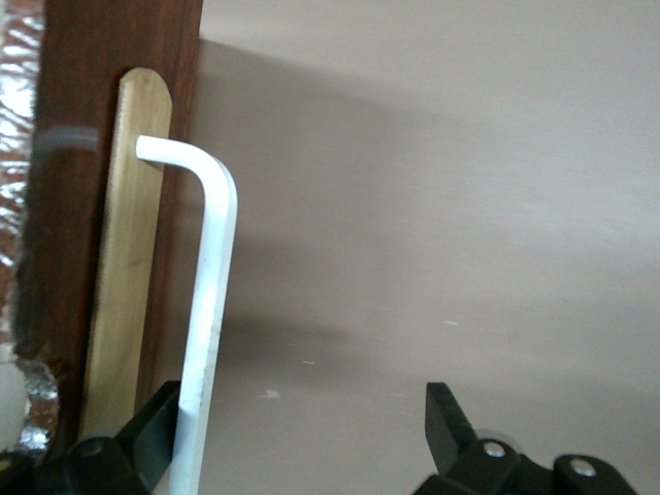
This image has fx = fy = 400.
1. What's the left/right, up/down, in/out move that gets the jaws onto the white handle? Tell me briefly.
25 millimetres to the left, 73 millimetres up and 33 millimetres back to reach the white handle.
